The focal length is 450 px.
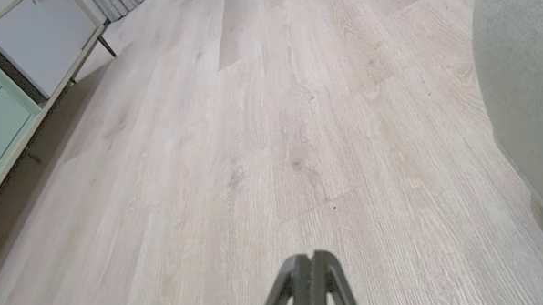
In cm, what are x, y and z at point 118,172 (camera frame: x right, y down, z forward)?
(-49.1, 6.9, 151.7)

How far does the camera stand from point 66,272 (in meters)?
1.216

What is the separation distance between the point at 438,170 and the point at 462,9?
54.7cm

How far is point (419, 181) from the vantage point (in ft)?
2.486

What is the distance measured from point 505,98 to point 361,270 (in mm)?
366

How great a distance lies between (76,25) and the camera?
8.364ft

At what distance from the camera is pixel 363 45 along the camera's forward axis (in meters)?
1.251

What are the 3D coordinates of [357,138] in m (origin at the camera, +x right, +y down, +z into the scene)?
(0.180, -0.027, 0.945)

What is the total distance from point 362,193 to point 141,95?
4.701ft

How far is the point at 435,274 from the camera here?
60.9 cm

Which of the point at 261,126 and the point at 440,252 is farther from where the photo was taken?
the point at 261,126

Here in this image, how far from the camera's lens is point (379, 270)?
0.667 metres

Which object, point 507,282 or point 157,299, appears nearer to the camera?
point 507,282

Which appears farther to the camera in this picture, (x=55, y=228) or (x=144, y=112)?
(x=144, y=112)

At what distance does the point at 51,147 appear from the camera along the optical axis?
2186mm

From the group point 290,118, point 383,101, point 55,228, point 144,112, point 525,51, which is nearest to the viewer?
point 525,51

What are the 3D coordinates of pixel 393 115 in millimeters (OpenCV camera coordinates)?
(254, -76, 943)

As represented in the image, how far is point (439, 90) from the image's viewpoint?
915 millimetres

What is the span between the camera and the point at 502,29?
0.388 meters

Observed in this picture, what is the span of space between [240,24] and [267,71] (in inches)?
24.25

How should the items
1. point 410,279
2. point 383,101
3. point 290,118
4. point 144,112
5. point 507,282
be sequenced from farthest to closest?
point 144,112 → point 290,118 → point 383,101 → point 410,279 → point 507,282

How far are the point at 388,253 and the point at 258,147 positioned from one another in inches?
21.13

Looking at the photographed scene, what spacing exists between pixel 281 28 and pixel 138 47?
1.317 m
